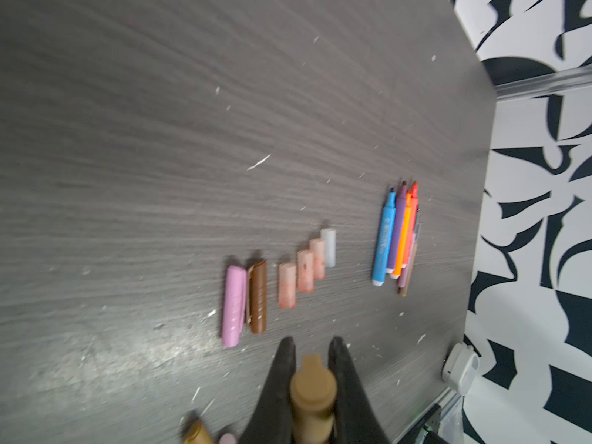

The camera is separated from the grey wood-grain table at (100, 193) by 6 inches.
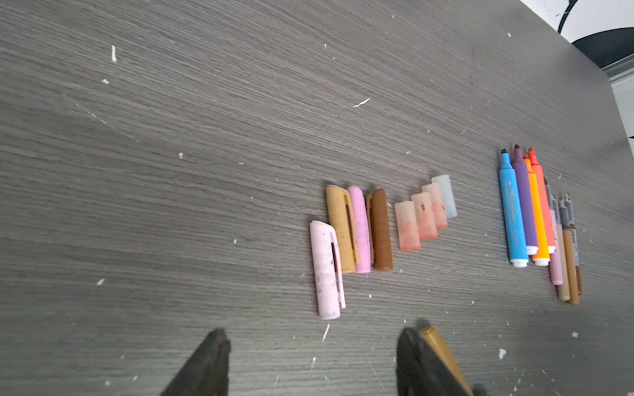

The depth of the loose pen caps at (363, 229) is 9 inches.
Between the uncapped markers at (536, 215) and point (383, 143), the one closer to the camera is point (383, 143).
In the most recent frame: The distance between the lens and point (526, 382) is 12 inches.
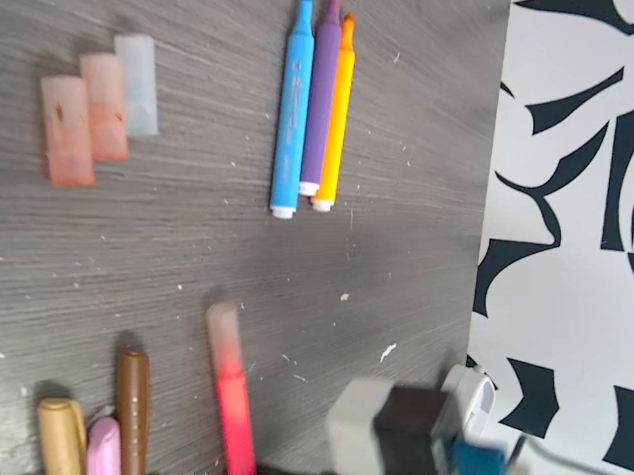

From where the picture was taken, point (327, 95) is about 11 inches away.
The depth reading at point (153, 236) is 8 inches.
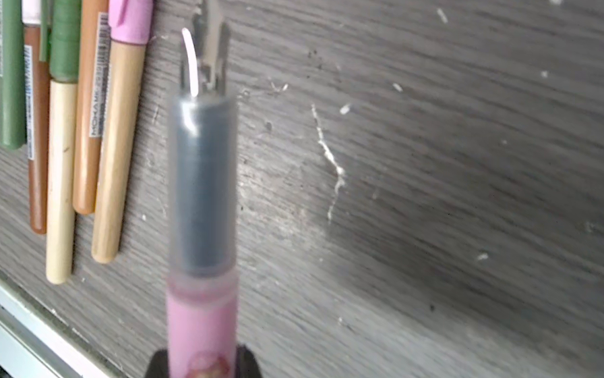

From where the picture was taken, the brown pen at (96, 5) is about 5 inches away.
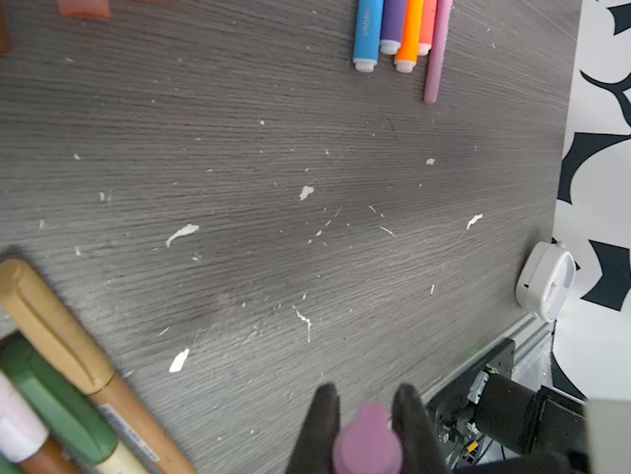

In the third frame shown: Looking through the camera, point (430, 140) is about 18 inches away.
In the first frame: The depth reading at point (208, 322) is 8 inches.
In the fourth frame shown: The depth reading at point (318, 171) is 6 inches.
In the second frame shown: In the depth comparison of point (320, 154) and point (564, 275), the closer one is point (320, 154).
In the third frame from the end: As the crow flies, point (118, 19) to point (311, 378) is 10 inches.
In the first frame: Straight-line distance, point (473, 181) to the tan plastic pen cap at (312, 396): 26 inches.
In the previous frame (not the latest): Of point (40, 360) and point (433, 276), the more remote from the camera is point (40, 360).
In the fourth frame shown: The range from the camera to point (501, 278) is 5 inches.
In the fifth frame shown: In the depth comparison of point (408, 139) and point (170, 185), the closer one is point (170, 185).
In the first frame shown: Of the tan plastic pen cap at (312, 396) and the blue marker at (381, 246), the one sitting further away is the blue marker.
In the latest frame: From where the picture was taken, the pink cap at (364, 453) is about 3 inches away.
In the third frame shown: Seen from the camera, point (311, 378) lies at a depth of 13 inches.
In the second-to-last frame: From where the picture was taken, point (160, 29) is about 6 inches away.
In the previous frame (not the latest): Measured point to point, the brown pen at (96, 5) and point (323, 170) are 4 inches apart.
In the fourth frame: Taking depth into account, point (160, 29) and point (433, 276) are 4 inches apart.
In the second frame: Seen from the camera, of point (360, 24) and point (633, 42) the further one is point (633, 42).
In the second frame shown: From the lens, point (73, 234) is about 6 inches away.
